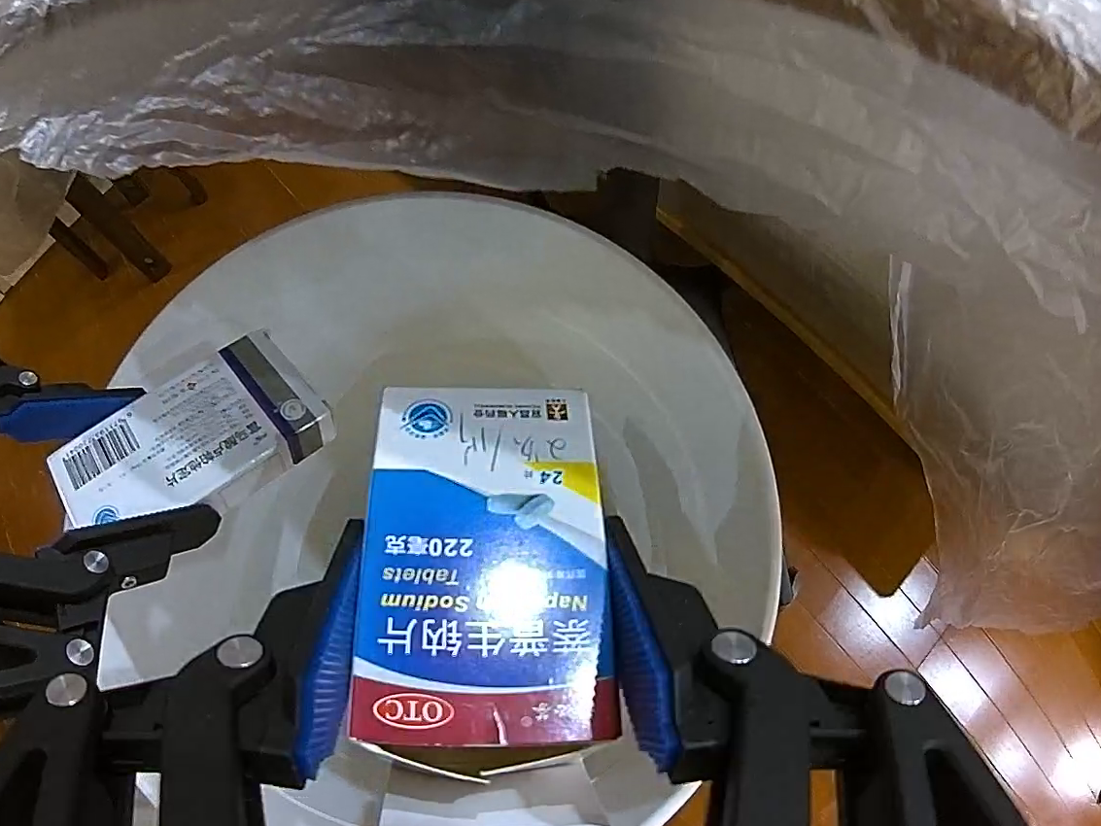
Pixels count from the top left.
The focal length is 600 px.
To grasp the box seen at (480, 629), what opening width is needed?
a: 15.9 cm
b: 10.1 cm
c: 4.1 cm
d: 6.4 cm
c

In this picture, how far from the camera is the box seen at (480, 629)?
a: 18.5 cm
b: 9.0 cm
b

